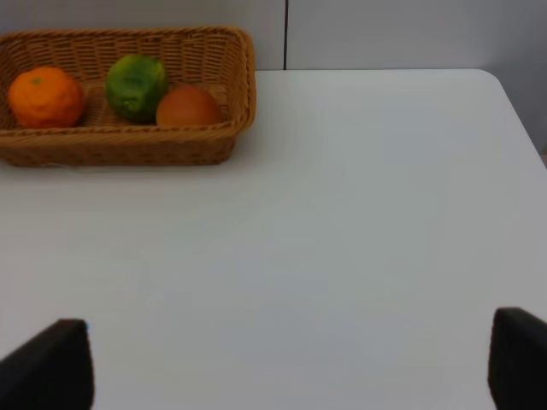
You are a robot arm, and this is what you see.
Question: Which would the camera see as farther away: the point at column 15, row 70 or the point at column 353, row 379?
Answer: point at column 15, row 70

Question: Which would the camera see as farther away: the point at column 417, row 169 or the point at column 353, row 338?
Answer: point at column 417, row 169

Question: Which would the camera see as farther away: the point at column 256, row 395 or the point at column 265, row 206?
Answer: point at column 265, row 206

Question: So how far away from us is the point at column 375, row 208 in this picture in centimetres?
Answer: 51.5

